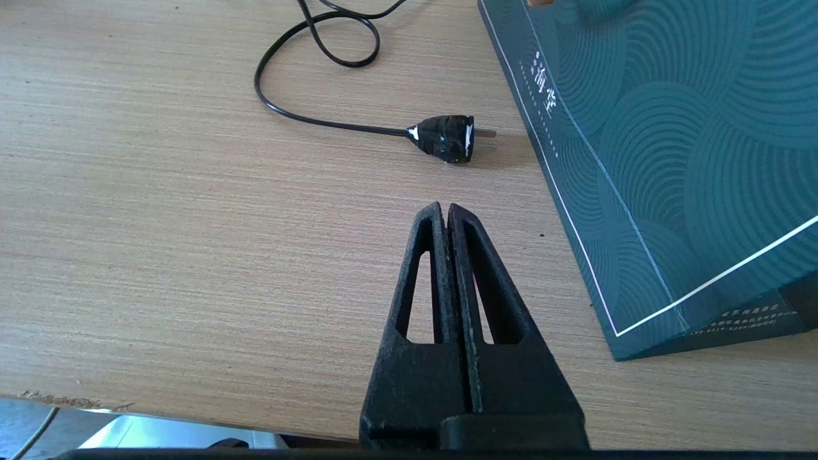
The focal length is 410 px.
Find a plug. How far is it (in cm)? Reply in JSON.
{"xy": [444, 133], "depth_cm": 25.6}
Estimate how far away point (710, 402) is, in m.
0.208
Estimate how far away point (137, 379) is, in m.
0.209
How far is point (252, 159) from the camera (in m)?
0.272
